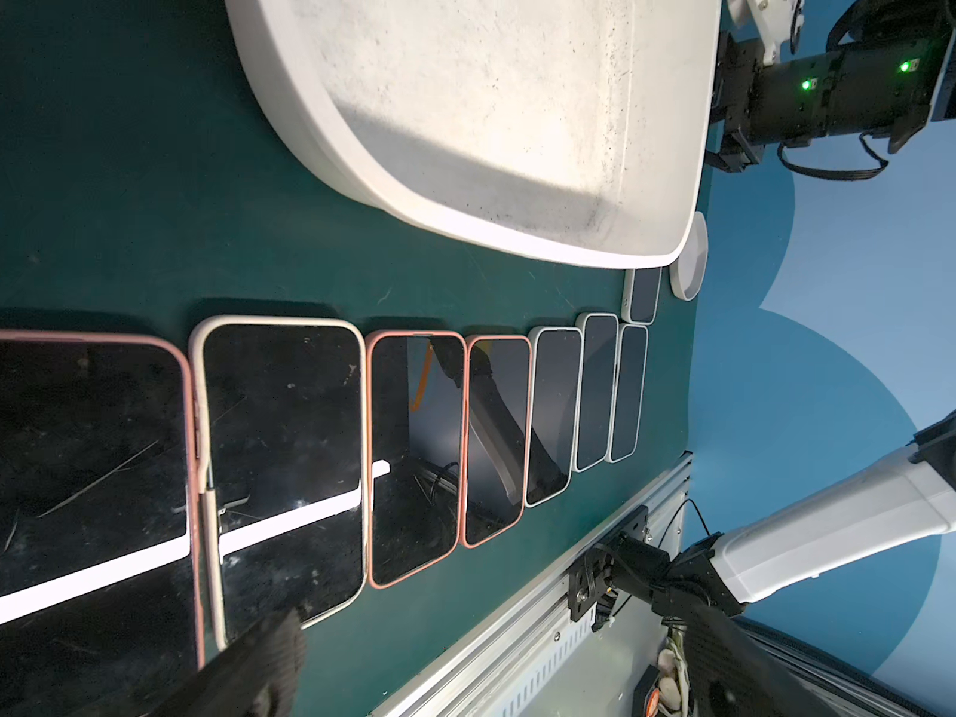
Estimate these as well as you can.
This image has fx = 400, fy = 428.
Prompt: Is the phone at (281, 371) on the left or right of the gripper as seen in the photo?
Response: left

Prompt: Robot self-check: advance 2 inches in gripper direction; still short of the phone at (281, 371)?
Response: yes

